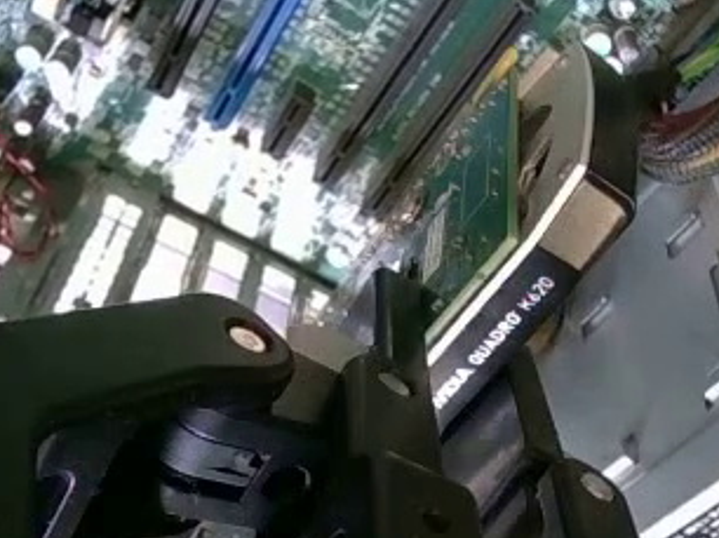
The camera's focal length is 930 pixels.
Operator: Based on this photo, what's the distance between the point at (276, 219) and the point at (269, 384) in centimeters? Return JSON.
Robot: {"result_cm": 24.8}
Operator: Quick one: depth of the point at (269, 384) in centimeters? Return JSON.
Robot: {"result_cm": 10.3}
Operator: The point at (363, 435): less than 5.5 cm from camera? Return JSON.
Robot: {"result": false}
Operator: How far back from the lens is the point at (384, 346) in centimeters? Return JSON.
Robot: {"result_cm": 12.2}
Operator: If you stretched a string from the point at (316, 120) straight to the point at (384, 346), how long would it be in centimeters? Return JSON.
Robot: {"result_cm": 20.9}
